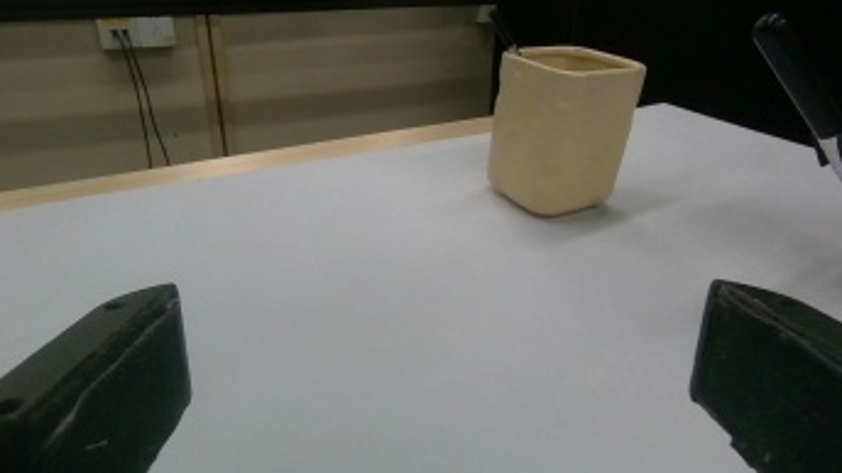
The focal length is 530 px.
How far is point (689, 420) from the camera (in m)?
0.239
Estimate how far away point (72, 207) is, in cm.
39.7
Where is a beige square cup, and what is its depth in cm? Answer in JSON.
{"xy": [569, 87], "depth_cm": 34.6}
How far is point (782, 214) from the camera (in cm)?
42.5
